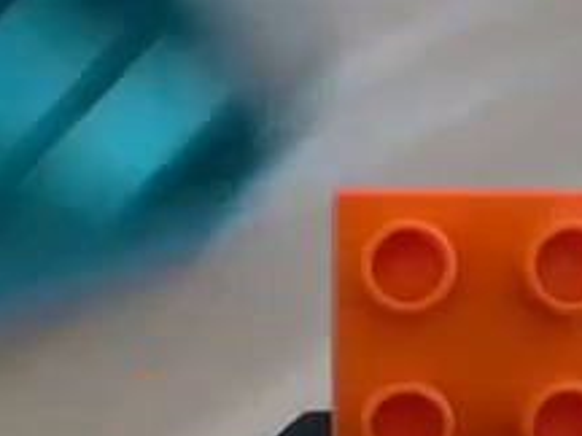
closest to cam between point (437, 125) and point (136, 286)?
I'd say point (136, 286).
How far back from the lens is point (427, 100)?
It's 0.365m away.
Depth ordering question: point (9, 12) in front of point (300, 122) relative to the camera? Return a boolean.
True
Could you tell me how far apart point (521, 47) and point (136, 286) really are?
Straight line: 0.208m.
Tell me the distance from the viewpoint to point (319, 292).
About 0.315m.
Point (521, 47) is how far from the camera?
About 0.394m.
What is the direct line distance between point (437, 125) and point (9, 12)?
Approximately 0.165m.
